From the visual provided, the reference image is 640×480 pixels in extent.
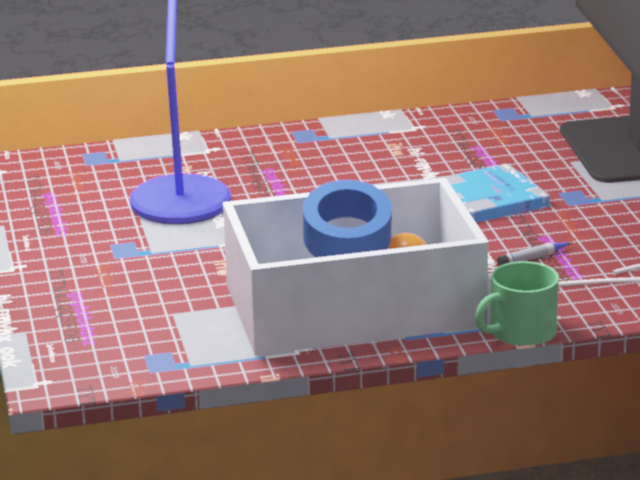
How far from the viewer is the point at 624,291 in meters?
2.703

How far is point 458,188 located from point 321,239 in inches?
16.64

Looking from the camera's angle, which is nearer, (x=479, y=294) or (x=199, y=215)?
(x=479, y=294)

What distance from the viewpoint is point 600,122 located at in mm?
3189

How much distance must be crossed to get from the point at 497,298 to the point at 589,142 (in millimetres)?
632

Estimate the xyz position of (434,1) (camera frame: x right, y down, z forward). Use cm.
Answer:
(32.3, -67.3, 583.8)

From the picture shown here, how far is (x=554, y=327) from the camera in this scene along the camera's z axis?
8.501 ft

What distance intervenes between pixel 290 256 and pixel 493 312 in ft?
0.994

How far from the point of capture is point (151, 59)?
5472mm

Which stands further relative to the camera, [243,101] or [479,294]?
[243,101]

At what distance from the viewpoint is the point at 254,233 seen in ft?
8.890

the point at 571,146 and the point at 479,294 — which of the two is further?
the point at 571,146

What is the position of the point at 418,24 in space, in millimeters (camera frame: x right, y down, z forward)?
(270, -591, 5671)

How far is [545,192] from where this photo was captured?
2943mm

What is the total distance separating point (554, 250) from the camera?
2798 mm

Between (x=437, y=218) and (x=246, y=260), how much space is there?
330mm

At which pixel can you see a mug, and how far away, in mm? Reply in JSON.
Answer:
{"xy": [521, 304], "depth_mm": 2553}

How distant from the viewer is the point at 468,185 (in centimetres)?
297.0
